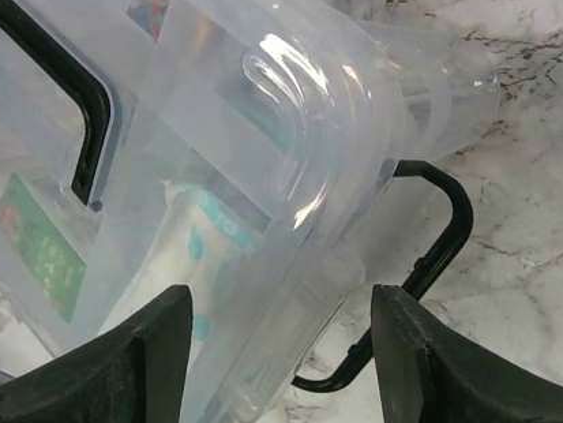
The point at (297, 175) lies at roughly 119 mm from the camera.
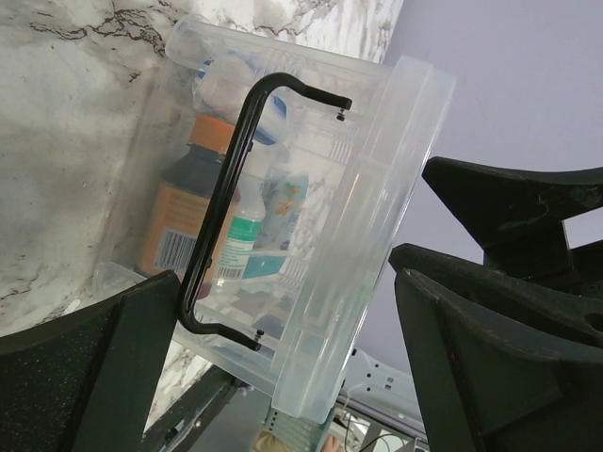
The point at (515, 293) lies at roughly 148 mm from the camera.
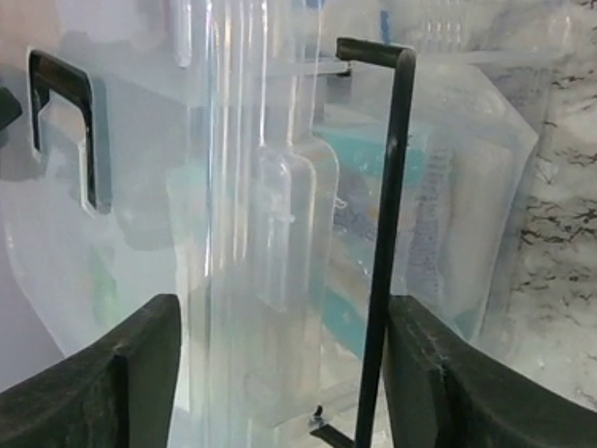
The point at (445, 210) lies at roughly 226 mm from the camera.
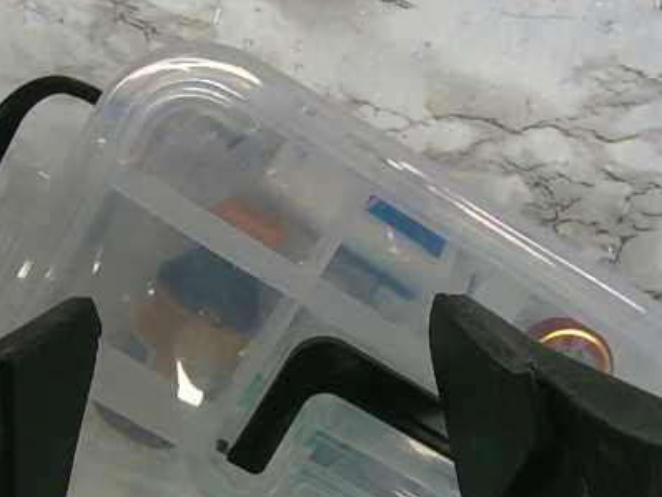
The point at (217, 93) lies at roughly 142 mm from the camera.
